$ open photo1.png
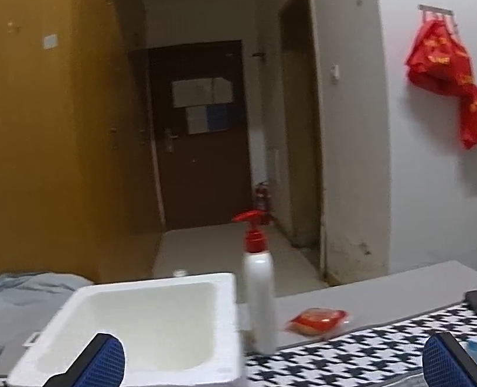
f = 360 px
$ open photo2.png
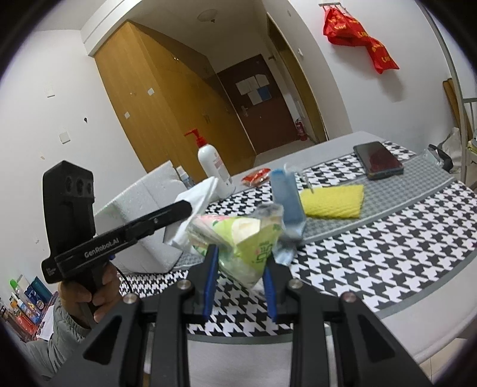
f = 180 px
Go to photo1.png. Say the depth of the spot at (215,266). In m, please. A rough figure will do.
2.9 m.
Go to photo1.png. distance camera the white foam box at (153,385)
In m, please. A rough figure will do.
Roughly 0.2 m.
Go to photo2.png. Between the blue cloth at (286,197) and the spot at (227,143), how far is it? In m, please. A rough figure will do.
It comes to 2.4 m.
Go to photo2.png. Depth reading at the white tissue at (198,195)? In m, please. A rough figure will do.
Somewhere near 0.2 m.
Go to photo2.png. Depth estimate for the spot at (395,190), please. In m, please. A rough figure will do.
Approximately 0.2 m.
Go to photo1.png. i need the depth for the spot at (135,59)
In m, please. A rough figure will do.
3.0 m.
